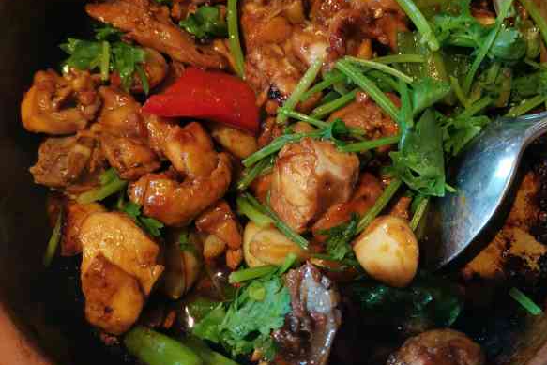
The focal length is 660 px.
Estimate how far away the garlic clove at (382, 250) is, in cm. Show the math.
Edges: (389, 215), (389, 285)
Physical size ≈ 2.6 cm
Apparent size = 285 - 215 = 70 px
Depth = focal length * physical size / apparent size = 660 * 2.6 / 70 = 24.5 cm
